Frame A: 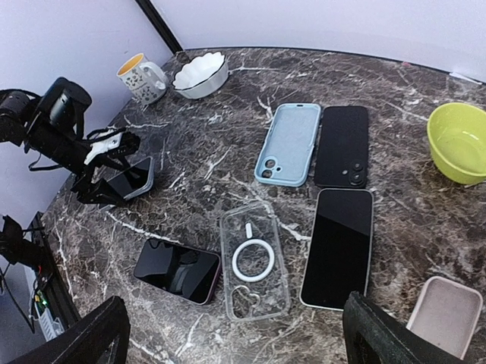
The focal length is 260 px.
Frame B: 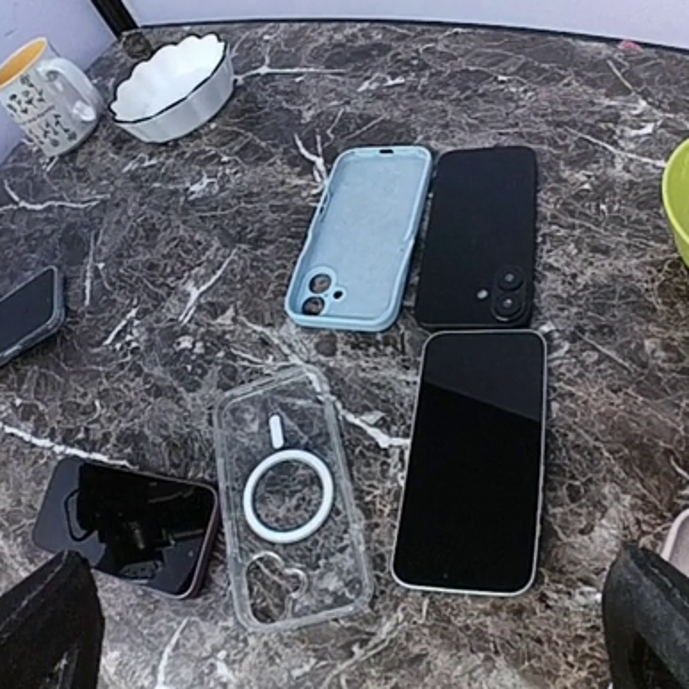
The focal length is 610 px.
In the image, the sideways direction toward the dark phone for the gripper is right.
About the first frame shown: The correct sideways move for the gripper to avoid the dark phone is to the left.
